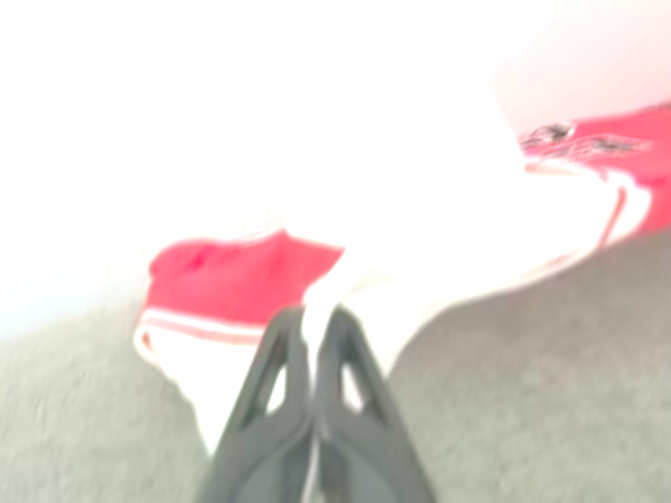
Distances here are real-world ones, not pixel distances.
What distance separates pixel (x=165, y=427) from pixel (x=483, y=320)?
I get 11.7 cm.
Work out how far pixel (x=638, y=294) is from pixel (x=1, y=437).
Close to 23.3 cm.
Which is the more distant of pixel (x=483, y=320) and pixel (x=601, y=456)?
Pixel (x=483, y=320) is further.
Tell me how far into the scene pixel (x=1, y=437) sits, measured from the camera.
Its depth is about 23.6 cm.
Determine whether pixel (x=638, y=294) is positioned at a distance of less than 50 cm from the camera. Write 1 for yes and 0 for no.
1
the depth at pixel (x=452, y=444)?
20.6 cm.
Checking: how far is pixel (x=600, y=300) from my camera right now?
It's 22.9 cm away.
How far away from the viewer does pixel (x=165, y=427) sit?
Roughly 22.8 cm.
